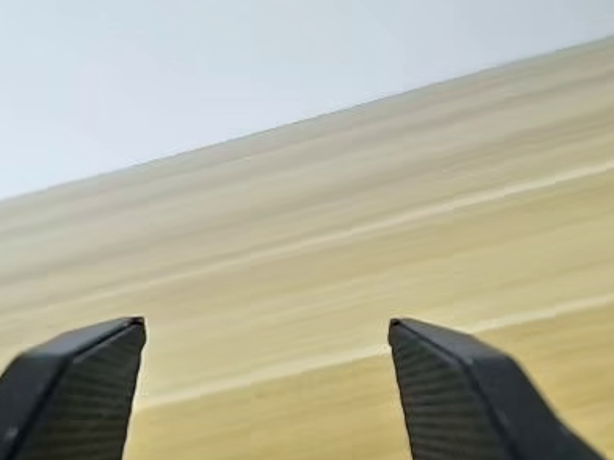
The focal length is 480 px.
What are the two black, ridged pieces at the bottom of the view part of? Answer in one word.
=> Gripper
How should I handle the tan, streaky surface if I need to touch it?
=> Touch it gently and avoid dragging anything hard across it, so it doesn't get scratched.
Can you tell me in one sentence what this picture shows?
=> Two black gripper fingers are in front of a light, wood-grained surface, with a plain pale area above it.
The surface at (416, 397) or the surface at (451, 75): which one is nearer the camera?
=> The surface at (416, 397) is closer to the camera.
